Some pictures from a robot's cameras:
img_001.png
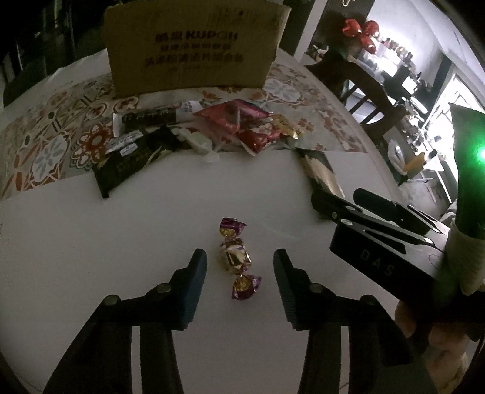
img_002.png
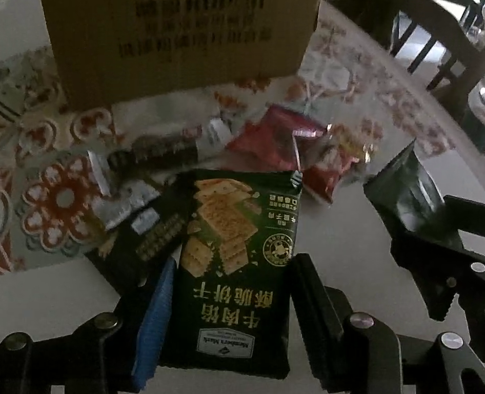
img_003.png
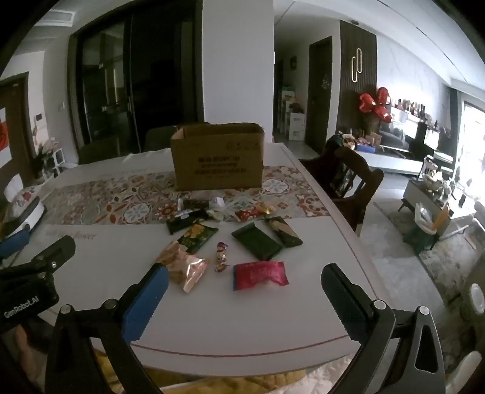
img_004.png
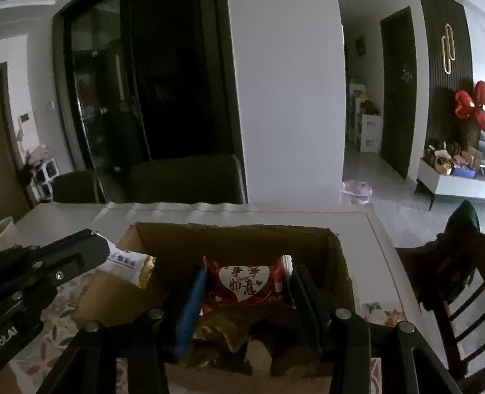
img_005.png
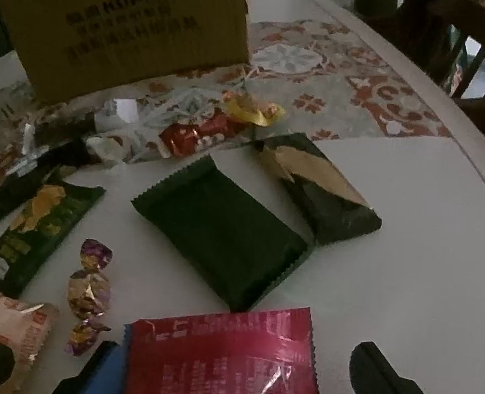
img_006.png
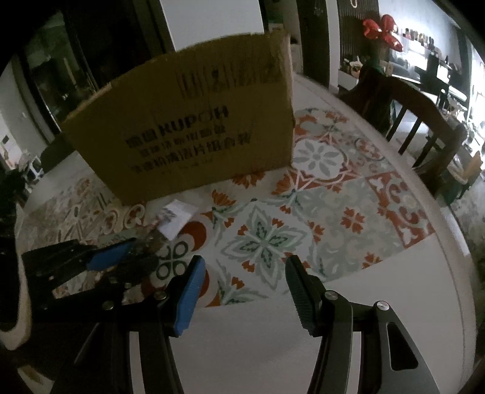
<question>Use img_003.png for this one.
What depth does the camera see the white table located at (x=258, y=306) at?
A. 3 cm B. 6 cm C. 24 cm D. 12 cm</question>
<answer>C</answer>
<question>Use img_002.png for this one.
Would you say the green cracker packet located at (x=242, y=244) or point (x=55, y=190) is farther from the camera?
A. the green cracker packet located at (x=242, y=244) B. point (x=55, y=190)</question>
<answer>B</answer>
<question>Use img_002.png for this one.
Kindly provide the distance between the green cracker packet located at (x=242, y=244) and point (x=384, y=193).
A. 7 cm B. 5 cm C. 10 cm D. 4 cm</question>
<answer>A</answer>
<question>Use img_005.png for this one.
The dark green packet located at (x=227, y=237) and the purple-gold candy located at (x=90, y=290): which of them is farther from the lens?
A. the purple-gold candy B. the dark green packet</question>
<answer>B</answer>
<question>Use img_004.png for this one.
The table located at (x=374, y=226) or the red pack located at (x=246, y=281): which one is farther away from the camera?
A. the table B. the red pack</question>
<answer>A</answer>
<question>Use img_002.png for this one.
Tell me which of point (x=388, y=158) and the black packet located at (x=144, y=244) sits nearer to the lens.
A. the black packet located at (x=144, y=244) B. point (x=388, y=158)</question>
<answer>A</answer>
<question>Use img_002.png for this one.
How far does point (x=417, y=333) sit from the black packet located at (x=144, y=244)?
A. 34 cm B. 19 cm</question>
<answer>B</answer>
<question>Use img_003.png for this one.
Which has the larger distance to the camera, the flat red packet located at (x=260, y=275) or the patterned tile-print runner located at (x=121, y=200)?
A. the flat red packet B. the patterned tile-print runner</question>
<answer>B</answer>
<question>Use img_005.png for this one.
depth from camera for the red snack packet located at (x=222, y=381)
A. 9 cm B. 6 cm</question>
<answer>A</answer>
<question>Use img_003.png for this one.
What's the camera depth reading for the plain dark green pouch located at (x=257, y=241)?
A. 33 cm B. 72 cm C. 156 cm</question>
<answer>A</answer>
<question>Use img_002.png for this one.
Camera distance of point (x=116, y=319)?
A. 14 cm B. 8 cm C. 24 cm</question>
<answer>B</answer>
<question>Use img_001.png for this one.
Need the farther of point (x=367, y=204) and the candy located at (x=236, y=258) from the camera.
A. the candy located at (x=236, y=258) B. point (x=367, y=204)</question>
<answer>B</answer>
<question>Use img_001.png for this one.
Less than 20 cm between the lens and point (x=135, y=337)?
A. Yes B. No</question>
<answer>A</answer>
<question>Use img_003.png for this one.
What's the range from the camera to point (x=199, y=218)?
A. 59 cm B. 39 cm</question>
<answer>B</answer>
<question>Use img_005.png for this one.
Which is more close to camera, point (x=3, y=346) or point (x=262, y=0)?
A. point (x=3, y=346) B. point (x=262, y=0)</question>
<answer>A</answer>
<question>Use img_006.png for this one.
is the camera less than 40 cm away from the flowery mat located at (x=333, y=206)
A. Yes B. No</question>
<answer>A</answer>
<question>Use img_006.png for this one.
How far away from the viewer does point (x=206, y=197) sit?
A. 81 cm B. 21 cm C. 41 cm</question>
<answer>B</answer>
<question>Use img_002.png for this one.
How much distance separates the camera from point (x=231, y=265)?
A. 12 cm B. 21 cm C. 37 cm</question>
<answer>A</answer>
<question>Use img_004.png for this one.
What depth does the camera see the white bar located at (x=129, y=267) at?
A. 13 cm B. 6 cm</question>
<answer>A</answer>
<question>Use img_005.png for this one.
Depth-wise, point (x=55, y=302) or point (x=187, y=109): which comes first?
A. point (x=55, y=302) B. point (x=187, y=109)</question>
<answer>A</answer>
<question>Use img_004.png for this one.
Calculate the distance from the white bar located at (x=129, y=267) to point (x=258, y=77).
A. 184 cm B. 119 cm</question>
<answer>B</answer>
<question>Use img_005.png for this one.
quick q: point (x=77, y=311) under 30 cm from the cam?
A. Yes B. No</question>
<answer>A</answer>
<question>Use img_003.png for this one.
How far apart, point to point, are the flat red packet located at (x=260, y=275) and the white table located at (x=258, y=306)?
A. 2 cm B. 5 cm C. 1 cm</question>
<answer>B</answer>
